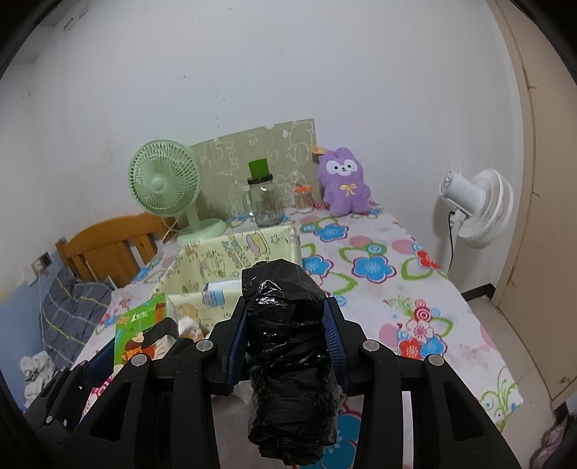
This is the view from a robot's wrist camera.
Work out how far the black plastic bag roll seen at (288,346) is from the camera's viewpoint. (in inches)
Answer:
Roughly 3.7 in.
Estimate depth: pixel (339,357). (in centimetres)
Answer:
Roughly 7.3 cm from the viewpoint.
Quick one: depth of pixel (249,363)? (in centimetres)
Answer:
Depth: 9.6 cm.
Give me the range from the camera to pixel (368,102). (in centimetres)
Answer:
About 56.6 cm from the camera.
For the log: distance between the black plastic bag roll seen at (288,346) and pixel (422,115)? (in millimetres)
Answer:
My estimate is 834 mm.
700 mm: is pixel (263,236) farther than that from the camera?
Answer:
no
